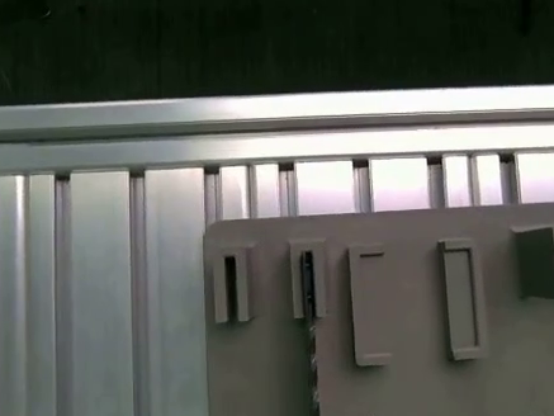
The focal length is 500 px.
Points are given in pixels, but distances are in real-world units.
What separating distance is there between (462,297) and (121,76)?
993 millimetres

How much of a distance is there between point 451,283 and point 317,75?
87.6 cm

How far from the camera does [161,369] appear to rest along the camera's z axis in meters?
0.256

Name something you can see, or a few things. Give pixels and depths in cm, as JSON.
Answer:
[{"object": "grey holder block", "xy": [417, 410], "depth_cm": 24.4}]

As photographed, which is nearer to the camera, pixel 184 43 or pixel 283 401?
pixel 283 401

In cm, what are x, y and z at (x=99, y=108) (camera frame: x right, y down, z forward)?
(-9.1, -5.1, 26.9)

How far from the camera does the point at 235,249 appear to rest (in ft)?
0.769

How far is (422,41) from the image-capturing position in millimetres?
1058

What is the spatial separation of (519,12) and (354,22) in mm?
362

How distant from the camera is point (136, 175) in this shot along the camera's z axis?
0.271 meters

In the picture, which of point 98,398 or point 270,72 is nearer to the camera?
point 98,398

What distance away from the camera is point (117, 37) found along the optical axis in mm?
1089

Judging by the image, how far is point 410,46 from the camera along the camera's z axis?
3.469 feet

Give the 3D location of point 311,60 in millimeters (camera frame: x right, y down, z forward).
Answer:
(73, -309, 1061)

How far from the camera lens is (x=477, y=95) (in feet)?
0.858

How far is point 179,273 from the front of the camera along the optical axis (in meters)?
0.261

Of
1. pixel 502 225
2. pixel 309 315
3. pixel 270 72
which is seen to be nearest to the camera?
pixel 309 315

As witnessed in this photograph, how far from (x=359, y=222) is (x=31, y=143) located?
0.577 feet
